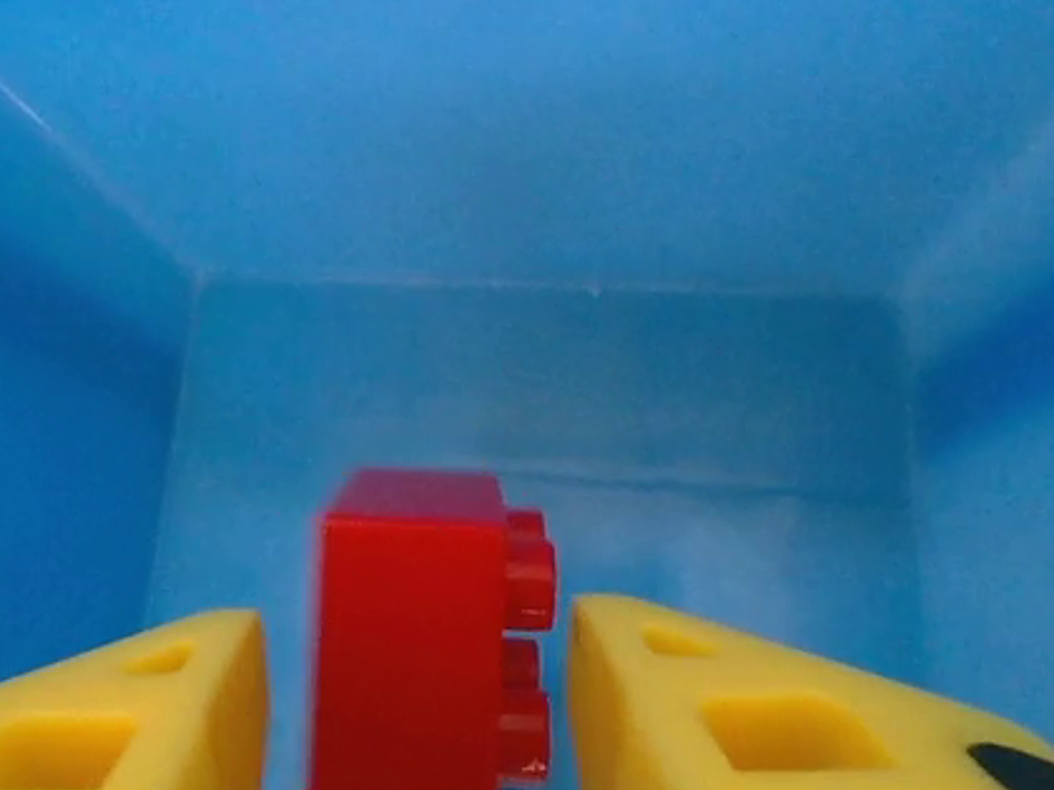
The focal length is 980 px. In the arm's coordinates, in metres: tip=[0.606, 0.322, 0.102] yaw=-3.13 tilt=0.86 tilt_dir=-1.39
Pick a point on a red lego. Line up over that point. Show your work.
Red lego: pixel (432, 716)
Where the gripper would land: (416, 647)
Error right in the picture ~ 0.001 m
Error up in the picture ~ -0.006 m
Picture right, in the arm's axes = (cos(yaw), sin(yaw)) = (cos(-3.13), sin(-3.13)) = (-1.000, -0.012)
Picture up, in the arm's axes = (-sin(yaw), cos(yaw)) = (0.012, -1.000)
Move = error right * picture right + error up * picture up = 0.001 * (-1.000, -0.012) + (-0.006) * (0.012, -1.000) = (-0.001, 0.006) m
Goal = tip + move = (0.606, 0.322) + (-0.001, 0.006) = (0.605, 0.328) m
Distance to move = sqrt((-0.001)**2 + 0.006**2) = 0.006 m
Lined up before the move (within 0.02 m)? 0.006 < 0.02, so yes
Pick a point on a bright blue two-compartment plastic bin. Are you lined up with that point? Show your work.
Bright blue two-compartment plastic bin: pixel (648, 101)
Where the gripper would land: (416, 647)
Error right in the picture ~ 0.028 m
Error up in the picture ~ 0.060 m
Picture right, in the arm's axes = (cos(yaw), sin(yaw)) = (cos(-3.13), sin(-3.13)) = (-1.000, -0.012)
Picture up, in the arm's axes = (-sin(yaw), cos(yaw)) = (0.012, -1.000)
Move = error right * picture right + error up * picture up = 0.028 * (-1.000, -0.012) + 0.060 * (0.012, -1.000) = (-0.027, -0.060) m
Goal = tip + move = (0.606, 0.322) + (-0.027, -0.060) = (0.579, 0.262) m
Distance to move = sqrt((-0.027)**2 + (-0.060)**2) = 0.066 m
Lined up (within 0.02 m)? 0.066 >= 0.02, so no
